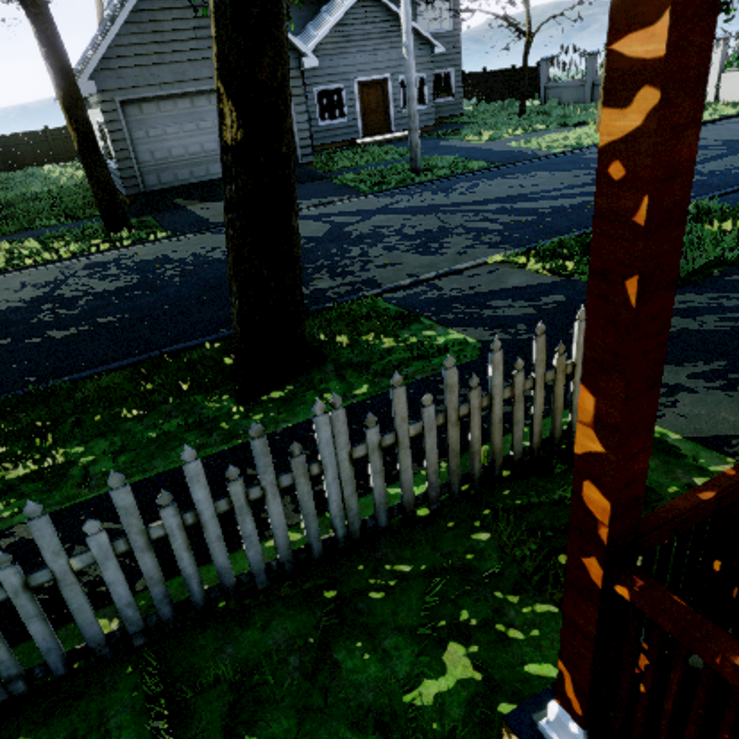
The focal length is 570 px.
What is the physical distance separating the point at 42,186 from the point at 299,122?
1098 centimetres

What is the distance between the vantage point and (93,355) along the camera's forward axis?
24.6 ft

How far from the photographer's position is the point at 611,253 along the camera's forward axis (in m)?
1.25

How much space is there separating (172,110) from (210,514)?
16.6m

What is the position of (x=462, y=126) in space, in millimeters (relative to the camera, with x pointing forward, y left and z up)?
(26513, -4210, 11086)

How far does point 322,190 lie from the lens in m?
16.4

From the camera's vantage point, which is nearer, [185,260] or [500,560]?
[500,560]

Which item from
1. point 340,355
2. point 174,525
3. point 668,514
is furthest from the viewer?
point 340,355

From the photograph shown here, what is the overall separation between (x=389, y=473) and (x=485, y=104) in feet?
119

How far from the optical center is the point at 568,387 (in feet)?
17.2

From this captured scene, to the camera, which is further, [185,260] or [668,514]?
[185,260]

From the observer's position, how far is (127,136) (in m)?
16.2

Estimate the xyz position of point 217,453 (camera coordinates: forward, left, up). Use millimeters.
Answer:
(4871, 1311, -725)

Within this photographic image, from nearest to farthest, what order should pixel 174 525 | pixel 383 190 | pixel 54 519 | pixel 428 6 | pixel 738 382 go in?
1. pixel 174 525
2. pixel 54 519
3. pixel 738 382
4. pixel 383 190
5. pixel 428 6

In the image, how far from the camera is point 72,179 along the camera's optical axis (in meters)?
22.5

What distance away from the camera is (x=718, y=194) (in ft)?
37.1

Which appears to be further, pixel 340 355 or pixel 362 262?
pixel 362 262

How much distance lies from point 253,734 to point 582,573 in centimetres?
188

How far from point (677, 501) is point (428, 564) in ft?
6.40

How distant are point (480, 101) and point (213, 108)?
2490 cm

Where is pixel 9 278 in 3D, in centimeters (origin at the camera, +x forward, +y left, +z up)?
(1169, 742, 187)

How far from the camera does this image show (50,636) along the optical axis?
9.53ft

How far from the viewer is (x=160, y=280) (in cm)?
1027
